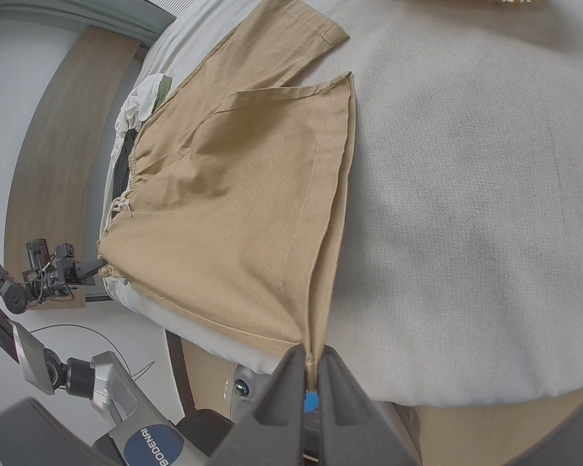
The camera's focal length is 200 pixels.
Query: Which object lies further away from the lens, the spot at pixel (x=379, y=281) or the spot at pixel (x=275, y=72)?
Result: spot at pixel (x=275, y=72)
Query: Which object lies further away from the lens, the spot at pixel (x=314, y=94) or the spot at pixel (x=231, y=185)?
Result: spot at pixel (x=231, y=185)
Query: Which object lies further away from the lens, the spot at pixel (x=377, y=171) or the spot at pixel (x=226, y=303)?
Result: spot at pixel (x=226, y=303)
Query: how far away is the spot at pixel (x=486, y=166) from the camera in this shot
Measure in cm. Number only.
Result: 9.7
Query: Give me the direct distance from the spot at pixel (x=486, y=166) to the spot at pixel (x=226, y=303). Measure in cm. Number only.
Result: 23.5
